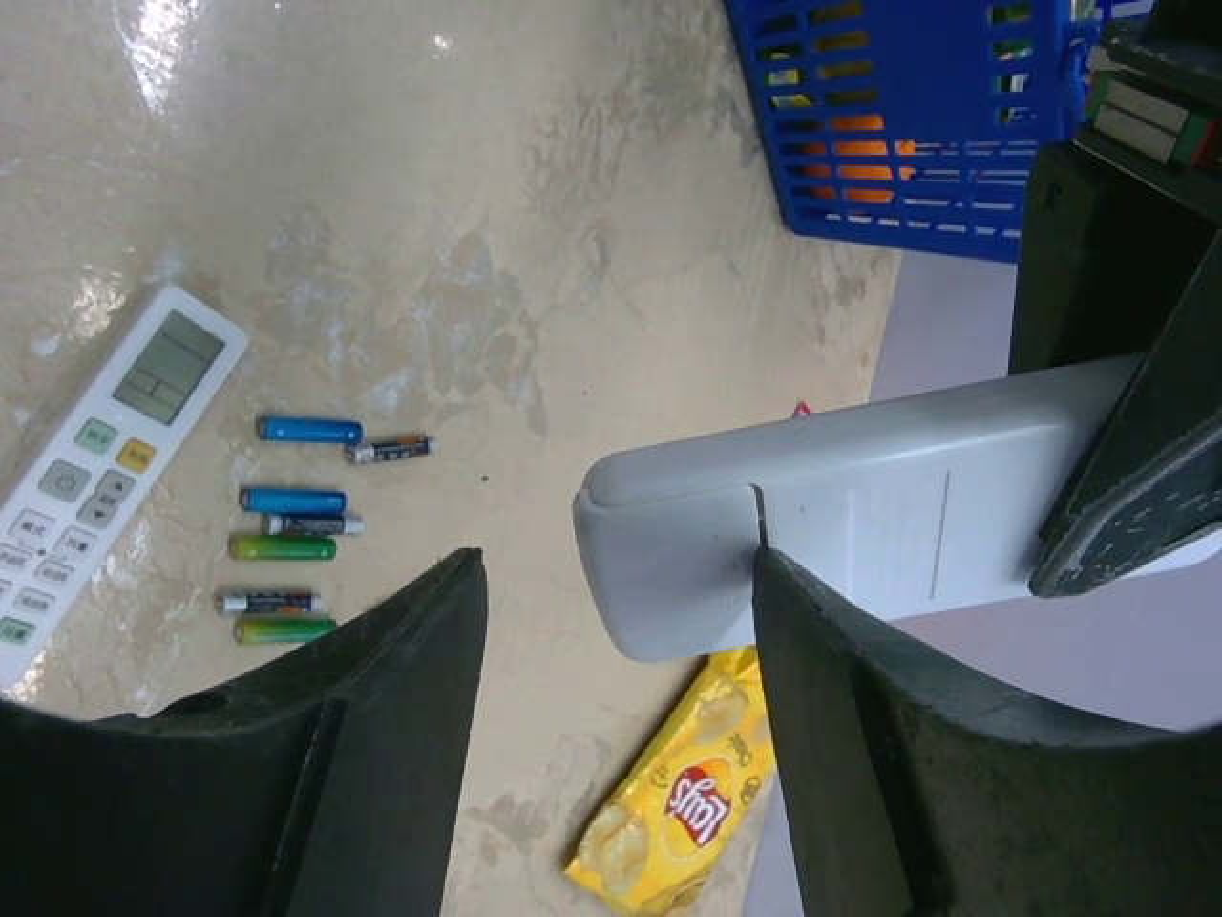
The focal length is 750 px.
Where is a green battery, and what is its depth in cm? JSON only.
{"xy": [243, 545], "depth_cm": 31.1}
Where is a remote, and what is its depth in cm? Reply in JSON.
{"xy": [107, 449], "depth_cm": 26.0}
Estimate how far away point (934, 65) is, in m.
0.390
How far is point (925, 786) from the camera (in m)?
0.063
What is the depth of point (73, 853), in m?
0.042
